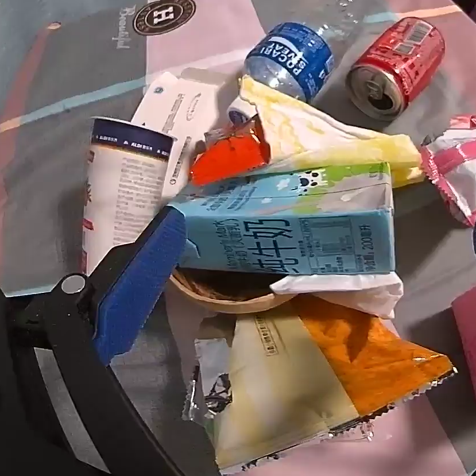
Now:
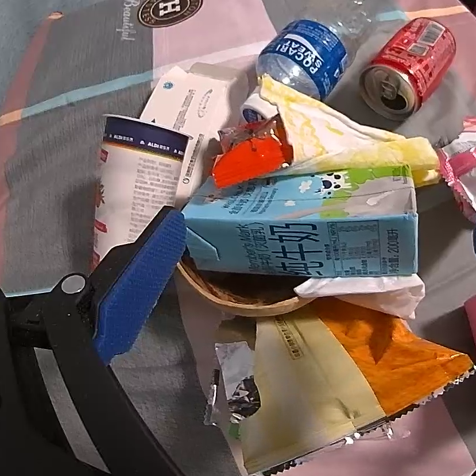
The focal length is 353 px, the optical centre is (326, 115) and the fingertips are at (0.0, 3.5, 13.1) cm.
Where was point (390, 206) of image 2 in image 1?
[364, 203]
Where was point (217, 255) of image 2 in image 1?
[198, 252]
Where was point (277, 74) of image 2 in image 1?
[262, 76]
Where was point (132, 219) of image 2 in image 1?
[116, 217]
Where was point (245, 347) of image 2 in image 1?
[223, 344]
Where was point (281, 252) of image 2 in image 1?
[257, 249]
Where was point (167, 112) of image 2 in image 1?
[156, 116]
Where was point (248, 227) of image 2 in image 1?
[224, 223]
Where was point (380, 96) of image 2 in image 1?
[367, 96]
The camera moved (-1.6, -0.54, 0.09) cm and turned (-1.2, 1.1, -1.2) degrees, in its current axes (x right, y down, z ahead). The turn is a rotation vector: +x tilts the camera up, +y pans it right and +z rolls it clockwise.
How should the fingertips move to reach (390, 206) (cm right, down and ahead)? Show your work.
Match in image 1: (364, 203)
Lens distortion: small
Without the rotation = (364, 203) rotated by (1.2, -1.1, 1.2) degrees = (355, 196)
Parallax in x = 355 − 390 = -35 px
Pixels from centre = 355 − 326 = 29 px
Depth = (focal length × move right − pixels from centre × move ahead) ÷ parallax = (353 × (-1.6) − 29 × 0.09) ÷ (-35) = (-564.8 − 2.61) ÷ (-35) = -567.41 ÷ (-35) = 16.2 cm
Right of the camera ≈ 3.0 cm
Down from the camera ≈ 4.4 cm
Offset = (right, down, depth) − fingertips = (3.0, 4.4, 16.2) − (0.0, 3.5, 13.1) = (3.0, 0.9, 3.1) cm
If I closed now, would that point be between the fingertips? no
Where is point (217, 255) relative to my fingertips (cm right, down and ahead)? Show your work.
Match in image 1: (198, 252)
Lens distortion: too large to triangulate
Depth ≈ 16.8 cm
Right of the camera ≈ -5.7 cm
Down from the camera ≈ 7.3 cm
Offset = (right, down, depth) − fingertips = (-5.7, 7.3, 16.8) − (0.0, 3.5, 13.1) = (-5.7, 3.8, 3.7) cm
If I closed now, would that point be between the fingertips? no
